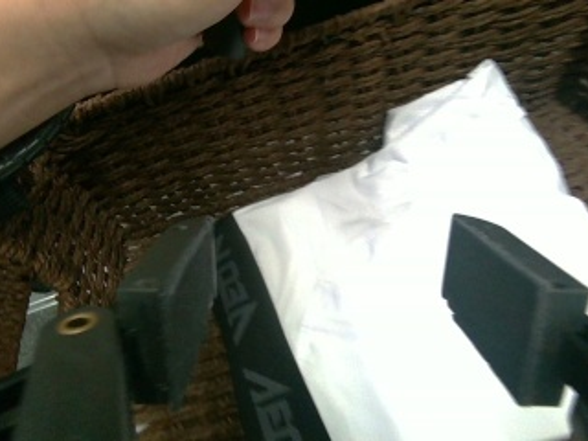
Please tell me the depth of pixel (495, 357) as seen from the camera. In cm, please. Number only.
8.6
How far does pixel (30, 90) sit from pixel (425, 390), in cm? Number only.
21.7
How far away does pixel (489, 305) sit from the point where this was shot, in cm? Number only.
8.7
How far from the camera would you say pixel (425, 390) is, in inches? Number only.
7.7
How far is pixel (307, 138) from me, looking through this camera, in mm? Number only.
279
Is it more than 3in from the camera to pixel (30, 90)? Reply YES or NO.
YES
